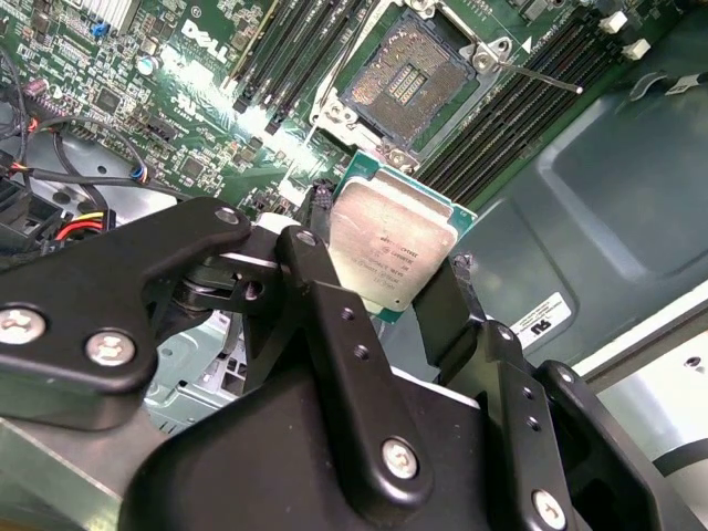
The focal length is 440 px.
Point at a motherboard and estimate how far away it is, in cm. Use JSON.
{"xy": [247, 100], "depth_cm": 24.5}
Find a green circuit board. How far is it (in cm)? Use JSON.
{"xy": [168, 76], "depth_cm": 24.5}
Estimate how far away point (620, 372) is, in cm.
15.4
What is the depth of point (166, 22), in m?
0.229
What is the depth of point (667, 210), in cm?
17.9
